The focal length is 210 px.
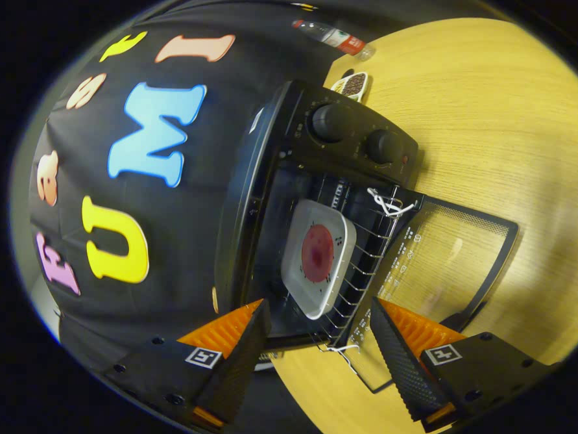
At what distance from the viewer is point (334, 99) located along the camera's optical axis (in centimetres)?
15.1

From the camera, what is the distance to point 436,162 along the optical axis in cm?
19.6

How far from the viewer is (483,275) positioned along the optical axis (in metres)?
0.127

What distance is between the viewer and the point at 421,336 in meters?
0.076

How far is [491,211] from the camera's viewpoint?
131 millimetres

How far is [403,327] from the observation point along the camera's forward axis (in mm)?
90

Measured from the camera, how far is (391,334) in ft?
0.288

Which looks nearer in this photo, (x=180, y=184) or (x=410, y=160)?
(x=410, y=160)

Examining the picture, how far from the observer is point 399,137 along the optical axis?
0.591ft

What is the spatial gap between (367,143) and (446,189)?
4.19 inches

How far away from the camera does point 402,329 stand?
0.088 m

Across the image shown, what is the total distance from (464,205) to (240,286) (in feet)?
0.776

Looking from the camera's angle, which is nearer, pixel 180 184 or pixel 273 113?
pixel 273 113

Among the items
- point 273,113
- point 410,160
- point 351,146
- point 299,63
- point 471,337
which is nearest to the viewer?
point 471,337

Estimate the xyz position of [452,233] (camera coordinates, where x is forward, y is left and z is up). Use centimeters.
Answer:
(16.8, -16.4, -1.9)

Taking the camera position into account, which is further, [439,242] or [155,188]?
[155,188]

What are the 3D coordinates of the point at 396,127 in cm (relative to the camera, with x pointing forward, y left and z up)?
(18.0, -10.6, 10.7)

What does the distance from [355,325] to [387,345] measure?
0.196 meters

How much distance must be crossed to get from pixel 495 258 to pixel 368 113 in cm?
19.7

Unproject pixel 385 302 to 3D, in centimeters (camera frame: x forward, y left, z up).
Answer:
(12.6, -6.5, -6.9)

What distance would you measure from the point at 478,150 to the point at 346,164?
0.495 feet

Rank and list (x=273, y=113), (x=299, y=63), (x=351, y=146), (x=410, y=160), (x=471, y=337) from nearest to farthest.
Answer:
(x=471, y=337)
(x=273, y=113)
(x=351, y=146)
(x=410, y=160)
(x=299, y=63)

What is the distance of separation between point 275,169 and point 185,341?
0.480 feet
